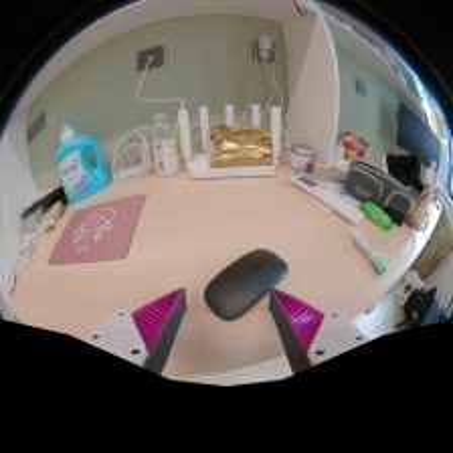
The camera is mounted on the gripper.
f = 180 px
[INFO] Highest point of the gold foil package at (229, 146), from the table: 0.12 m.
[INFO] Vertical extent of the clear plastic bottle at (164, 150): 0.17 m.
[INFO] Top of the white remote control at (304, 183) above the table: 0.02 m.
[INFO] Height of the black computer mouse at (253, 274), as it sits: 0.02 m.
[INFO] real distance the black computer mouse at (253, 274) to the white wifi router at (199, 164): 0.34 m.
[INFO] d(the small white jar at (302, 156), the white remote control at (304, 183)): 0.11 m.
